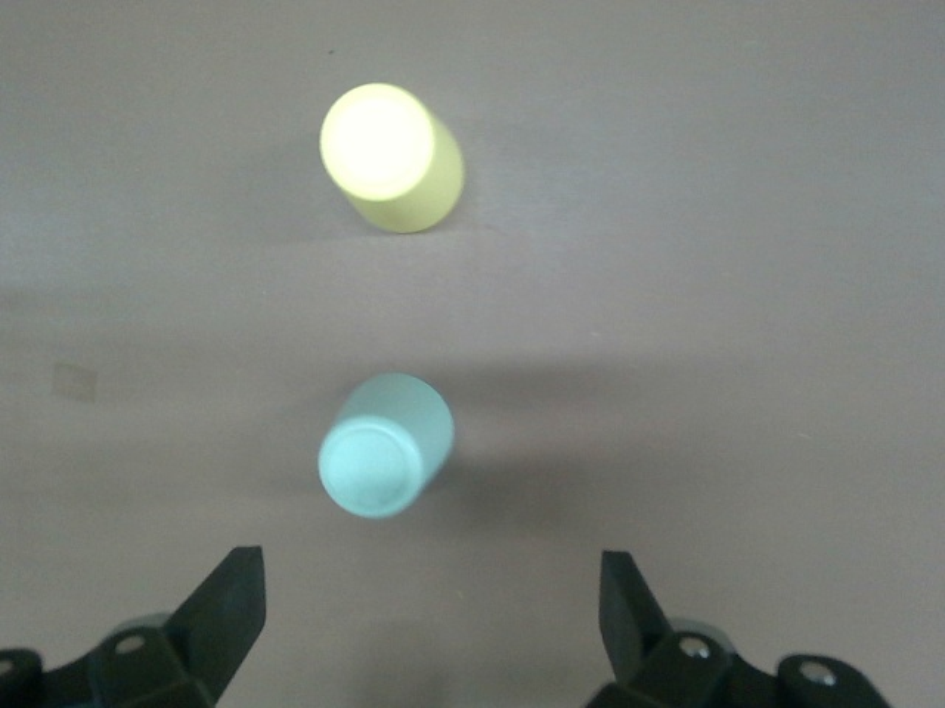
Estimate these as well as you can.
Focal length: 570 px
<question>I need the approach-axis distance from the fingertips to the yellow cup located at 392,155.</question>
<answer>5.2 inches</answer>
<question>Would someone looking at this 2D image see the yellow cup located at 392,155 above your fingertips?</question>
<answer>Yes</answer>
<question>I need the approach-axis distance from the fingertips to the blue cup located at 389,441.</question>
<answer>5.2 inches</answer>
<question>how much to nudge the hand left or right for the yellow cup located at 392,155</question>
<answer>Left: 1.1 inches</answer>
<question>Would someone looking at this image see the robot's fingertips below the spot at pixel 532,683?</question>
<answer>No</answer>
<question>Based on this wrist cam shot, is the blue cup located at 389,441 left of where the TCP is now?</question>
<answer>Yes</answer>
